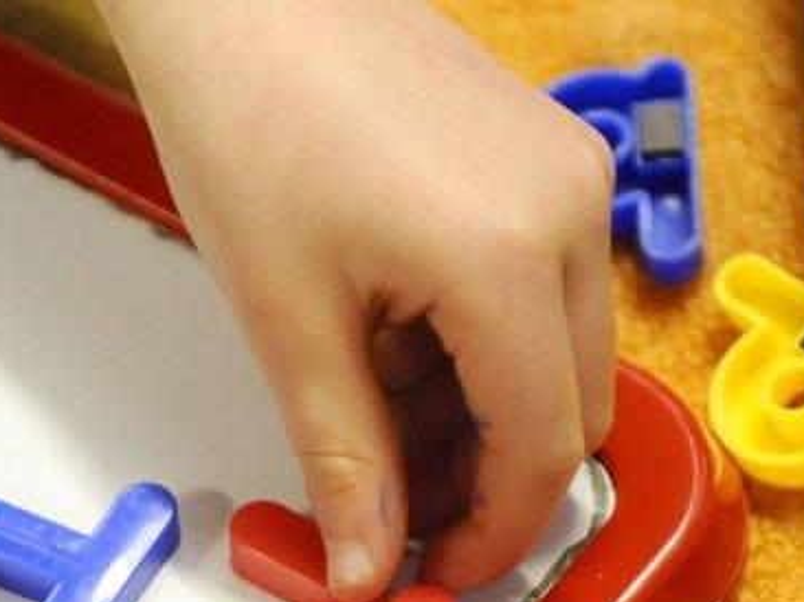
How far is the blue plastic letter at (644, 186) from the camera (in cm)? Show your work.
Opposite edges: (586, 70), (684, 286)
Real span ≈ 3.6 cm
Span in pixels = √((684 − 586)² + (286 − 70)²) = 237 px
Focal length ≈ 5540 px
Distance = focal length × real span / span in pixels = 5540 × 3.6 / 237 = 84.2 cm
